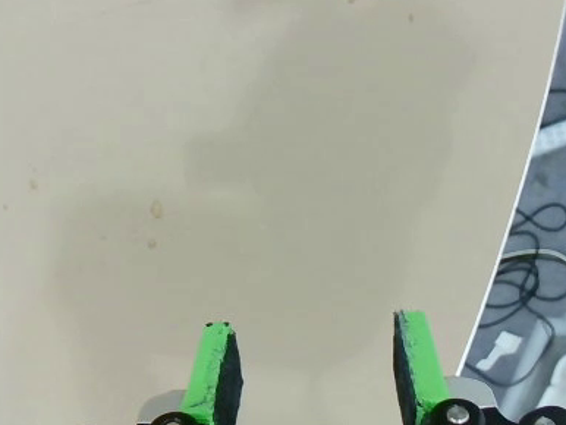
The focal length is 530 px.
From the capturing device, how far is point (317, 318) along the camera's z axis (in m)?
0.346

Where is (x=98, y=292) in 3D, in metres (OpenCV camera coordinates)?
(-0.119, 0.051, 0.327)

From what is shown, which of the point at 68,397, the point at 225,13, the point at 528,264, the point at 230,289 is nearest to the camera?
the point at 225,13

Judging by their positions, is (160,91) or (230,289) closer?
(160,91)

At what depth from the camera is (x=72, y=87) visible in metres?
0.277

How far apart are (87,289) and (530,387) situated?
5.185 ft

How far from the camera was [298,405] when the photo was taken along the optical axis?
1.229ft

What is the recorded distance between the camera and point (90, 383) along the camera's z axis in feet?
1.163

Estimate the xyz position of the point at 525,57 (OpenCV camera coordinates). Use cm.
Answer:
(14.5, -9.5, 28.8)

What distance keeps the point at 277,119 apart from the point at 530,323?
1381 millimetres

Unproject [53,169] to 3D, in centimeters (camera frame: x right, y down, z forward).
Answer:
(-13.6, -2.6, 29.4)

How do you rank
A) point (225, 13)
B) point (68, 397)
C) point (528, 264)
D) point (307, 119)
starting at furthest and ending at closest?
1. point (528, 264)
2. point (68, 397)
3. point (307, 119)
4. point (225, 13)

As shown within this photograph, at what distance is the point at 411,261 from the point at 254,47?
0.544ft

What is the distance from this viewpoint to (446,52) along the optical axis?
0.285 m

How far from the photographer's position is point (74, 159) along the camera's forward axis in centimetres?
29.3

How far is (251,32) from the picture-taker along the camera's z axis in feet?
0.901

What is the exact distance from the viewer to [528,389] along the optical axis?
151.0cm

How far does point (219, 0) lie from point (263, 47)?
0.035 meters

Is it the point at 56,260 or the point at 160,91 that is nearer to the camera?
the point at 160,91

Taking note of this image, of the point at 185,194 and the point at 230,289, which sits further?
the point at 230,289

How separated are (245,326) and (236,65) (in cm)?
16.7

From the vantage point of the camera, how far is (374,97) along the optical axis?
293 mm

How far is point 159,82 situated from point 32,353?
0.697 feet
